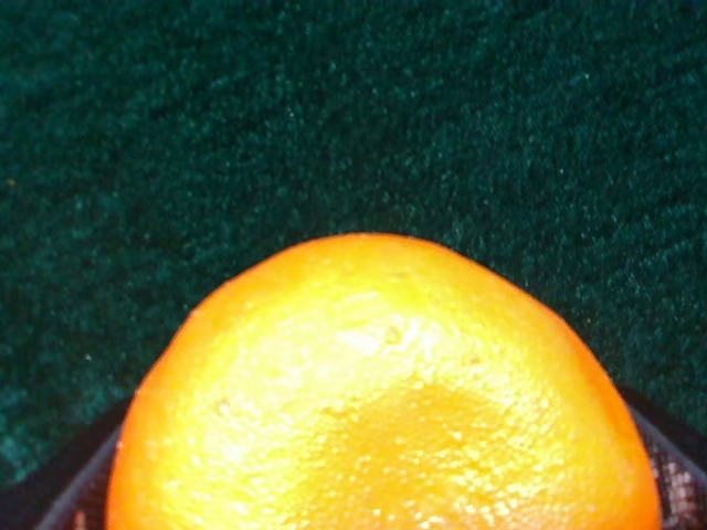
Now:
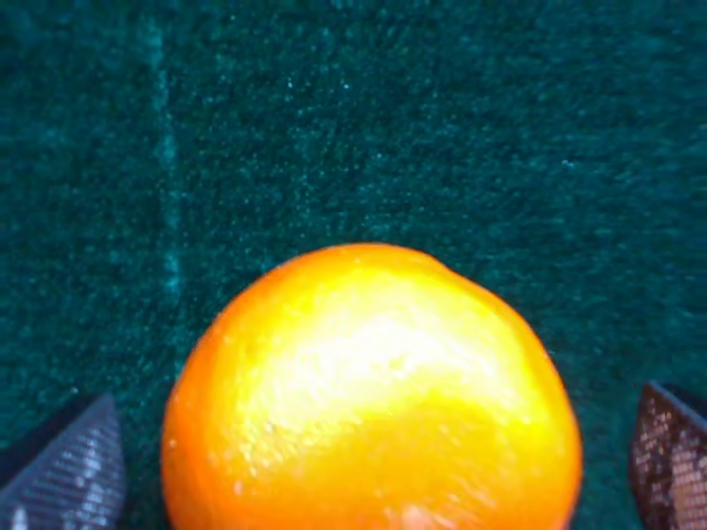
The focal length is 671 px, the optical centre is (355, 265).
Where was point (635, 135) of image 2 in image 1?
out of view
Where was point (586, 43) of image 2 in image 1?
out of view
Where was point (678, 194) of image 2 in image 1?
out of view
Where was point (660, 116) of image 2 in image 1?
out of view
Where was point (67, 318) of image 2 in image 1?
out of view
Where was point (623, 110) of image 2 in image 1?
out of view
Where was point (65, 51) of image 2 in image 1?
out of view
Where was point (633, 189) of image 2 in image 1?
out of view
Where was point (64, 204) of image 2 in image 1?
out of view
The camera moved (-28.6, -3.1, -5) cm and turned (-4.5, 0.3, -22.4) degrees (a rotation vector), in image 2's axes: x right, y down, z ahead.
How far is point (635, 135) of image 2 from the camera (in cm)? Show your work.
Match in image 1: out of view, so can't triangulate
Depth: about 16.3 cm
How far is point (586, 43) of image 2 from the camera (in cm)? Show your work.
Match in image 1: out of view, so can't triangulate
Depth: about 16.0 cm
